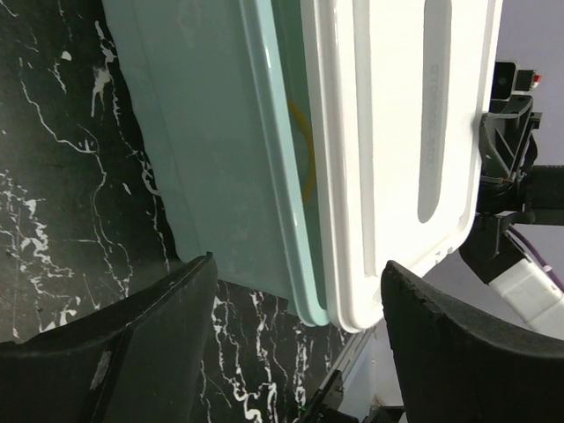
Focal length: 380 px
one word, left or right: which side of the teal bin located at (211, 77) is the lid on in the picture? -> right
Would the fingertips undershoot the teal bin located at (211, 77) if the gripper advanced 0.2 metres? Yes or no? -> No
